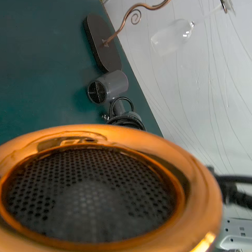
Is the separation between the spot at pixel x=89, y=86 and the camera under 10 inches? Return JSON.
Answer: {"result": false}
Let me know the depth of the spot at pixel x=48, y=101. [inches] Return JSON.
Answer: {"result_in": 15}
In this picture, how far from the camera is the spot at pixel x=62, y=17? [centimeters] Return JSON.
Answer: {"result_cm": 48}
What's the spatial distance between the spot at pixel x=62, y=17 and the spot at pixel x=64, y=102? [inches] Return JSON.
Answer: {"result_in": 10}
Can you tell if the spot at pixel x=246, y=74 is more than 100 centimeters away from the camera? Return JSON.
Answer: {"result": false}
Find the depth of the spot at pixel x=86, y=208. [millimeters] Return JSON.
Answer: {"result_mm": 88}
